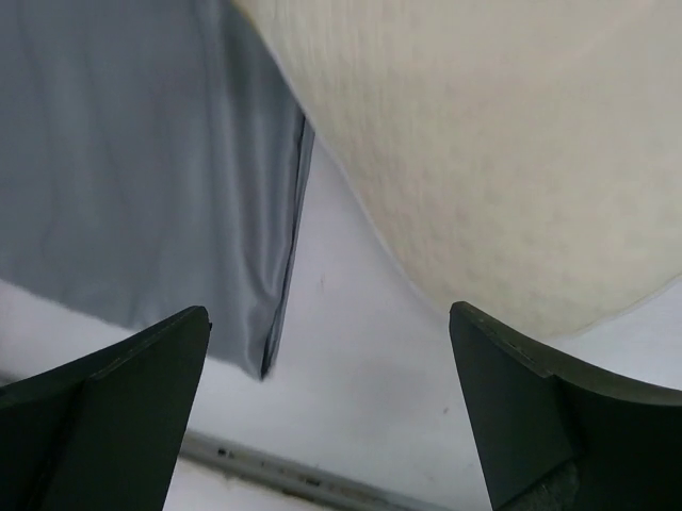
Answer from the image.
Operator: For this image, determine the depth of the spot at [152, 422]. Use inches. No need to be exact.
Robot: 4in
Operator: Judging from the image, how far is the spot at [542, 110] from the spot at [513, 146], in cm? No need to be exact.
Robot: 3cm
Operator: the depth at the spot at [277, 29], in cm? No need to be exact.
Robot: 26cm
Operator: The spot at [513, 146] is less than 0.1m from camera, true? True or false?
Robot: False
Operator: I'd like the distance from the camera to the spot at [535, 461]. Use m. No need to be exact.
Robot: 0.08m
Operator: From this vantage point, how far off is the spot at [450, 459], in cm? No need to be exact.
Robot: 31cm
